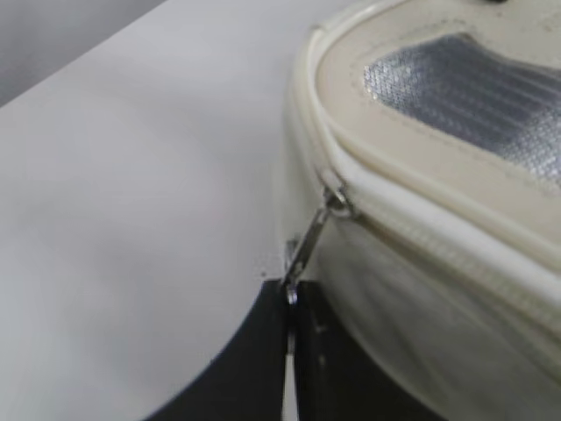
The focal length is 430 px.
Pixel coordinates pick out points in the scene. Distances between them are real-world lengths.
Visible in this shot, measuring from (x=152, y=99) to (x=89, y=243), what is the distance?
0.117 metres

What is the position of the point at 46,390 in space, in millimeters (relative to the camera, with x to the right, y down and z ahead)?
(-105, 87, 195)

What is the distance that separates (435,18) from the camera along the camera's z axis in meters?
0.121

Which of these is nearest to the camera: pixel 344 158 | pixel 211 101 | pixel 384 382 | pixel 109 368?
pixel 384 382

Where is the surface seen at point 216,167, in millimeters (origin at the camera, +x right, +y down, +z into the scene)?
(-41, -18, 271)

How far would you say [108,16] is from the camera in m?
0.389

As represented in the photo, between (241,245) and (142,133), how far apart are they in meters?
0.110

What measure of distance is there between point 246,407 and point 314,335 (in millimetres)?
27

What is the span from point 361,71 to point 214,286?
0.489 feet

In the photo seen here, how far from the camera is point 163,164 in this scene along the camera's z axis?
0.272 meters

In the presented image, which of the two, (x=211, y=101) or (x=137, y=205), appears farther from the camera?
(x=211, y=101)

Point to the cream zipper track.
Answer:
(422, 242)

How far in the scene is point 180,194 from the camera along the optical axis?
0.850 feet

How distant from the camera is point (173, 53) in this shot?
33.8cm

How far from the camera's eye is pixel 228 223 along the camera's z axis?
9.72 inches

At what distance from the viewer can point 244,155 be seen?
27.7 centimetres

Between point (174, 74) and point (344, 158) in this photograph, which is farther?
point (174, 74)

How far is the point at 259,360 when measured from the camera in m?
0.079
